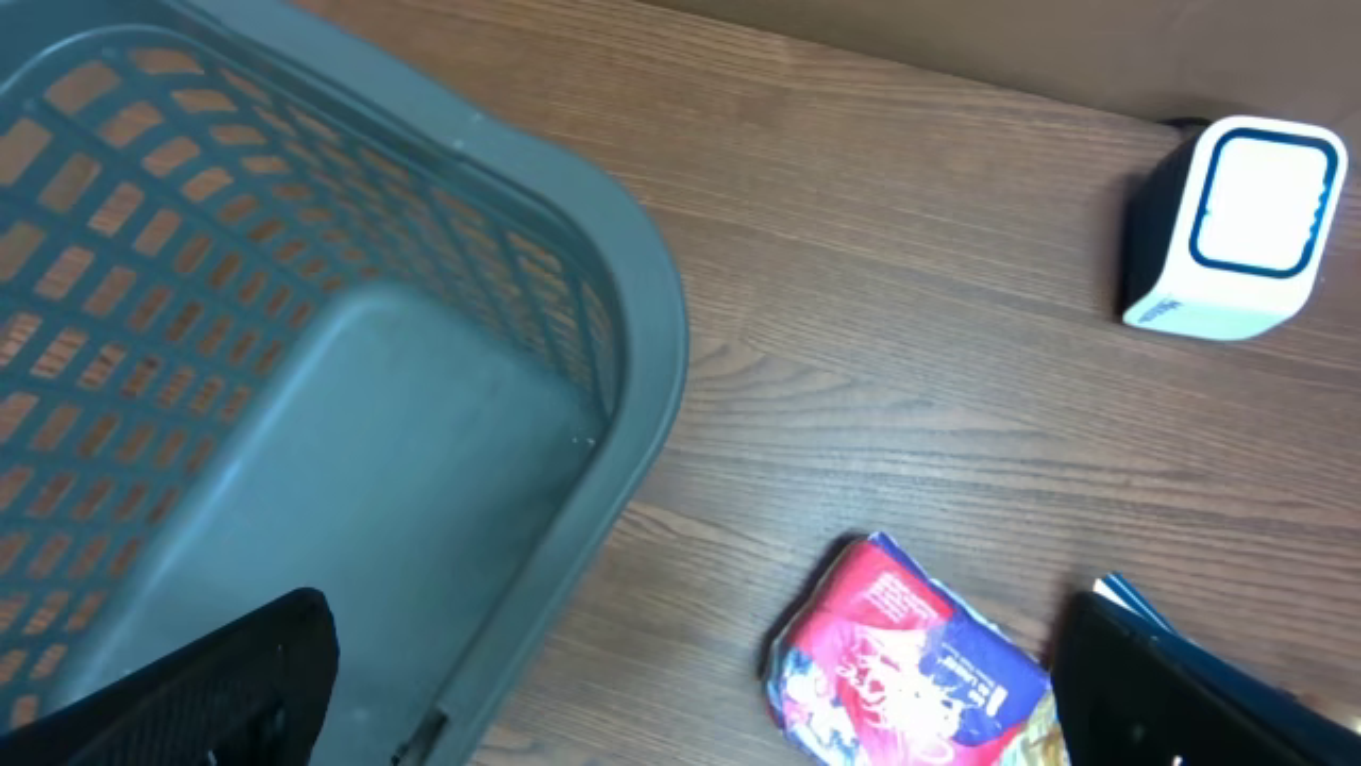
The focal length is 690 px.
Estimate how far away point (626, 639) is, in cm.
45.4
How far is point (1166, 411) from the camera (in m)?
0.47
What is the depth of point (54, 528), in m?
0.37
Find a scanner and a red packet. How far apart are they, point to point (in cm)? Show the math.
Scanner: pixel (1232, 230), depth: about 42.5 cm
Red packet: pixel (915, 671), depth: about 38.8 cm
Offset across the image: about 33.2 cm
Depth offset = 42.5 - 38.8 = 3.7 cm
Total distance = sqrt(offset across the image^2 + depth offset^2) = sqrt(33.2^2 + 3.7^2) = 33.4 cm
